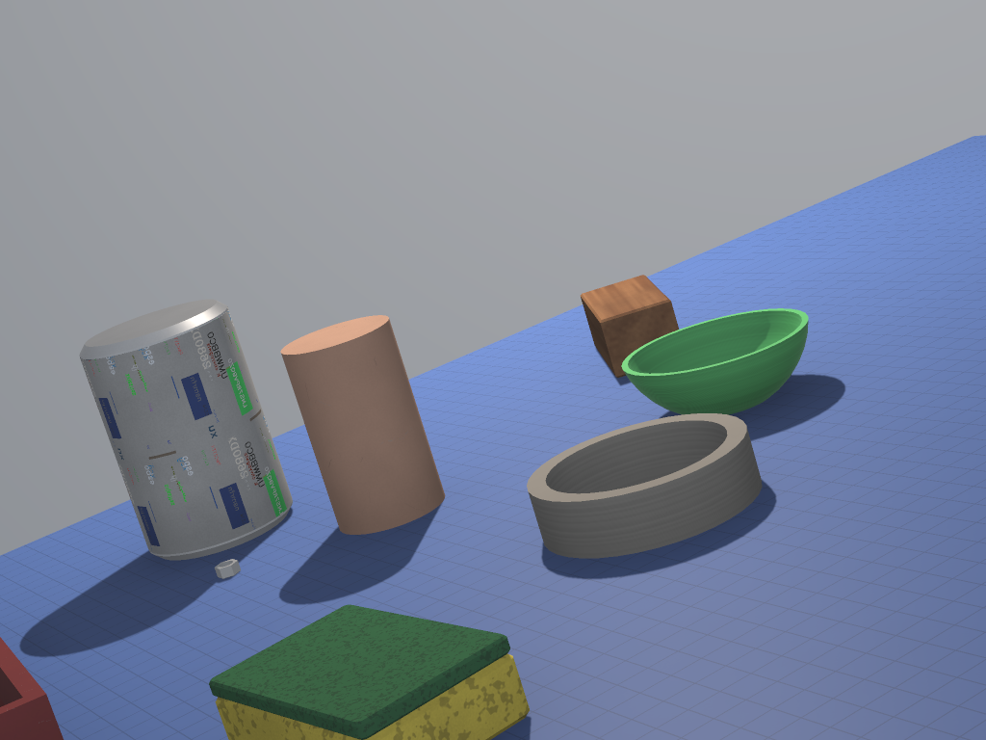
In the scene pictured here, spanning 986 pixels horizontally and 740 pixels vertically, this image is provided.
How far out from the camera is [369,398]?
0.81m

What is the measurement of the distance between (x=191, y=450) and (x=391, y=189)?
8.222 feet

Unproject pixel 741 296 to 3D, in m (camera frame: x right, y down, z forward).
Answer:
(0.145, -0.043, 1.064)

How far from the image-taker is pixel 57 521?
3.73 metres

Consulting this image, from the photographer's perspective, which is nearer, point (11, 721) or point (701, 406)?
point (11, 721)

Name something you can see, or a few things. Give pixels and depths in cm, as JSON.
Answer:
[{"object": "bowl", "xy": [714, 347], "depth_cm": 89.4}]

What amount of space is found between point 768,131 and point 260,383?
1.09 m

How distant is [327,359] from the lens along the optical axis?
80.9cm

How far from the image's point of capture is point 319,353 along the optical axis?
2.654 ft

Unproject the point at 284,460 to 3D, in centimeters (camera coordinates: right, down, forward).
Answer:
(-11.5, 5.0, 100.9)

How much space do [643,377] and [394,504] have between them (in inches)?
4.99

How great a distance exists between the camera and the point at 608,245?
3263 mm

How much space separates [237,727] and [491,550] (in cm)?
17.2

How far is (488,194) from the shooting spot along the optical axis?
329.1 cm

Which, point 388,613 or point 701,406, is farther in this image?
point 701,406

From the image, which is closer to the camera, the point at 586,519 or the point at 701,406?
the point at 586,519

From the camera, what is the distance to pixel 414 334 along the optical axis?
3.41 meters

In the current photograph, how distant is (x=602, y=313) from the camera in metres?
0.97
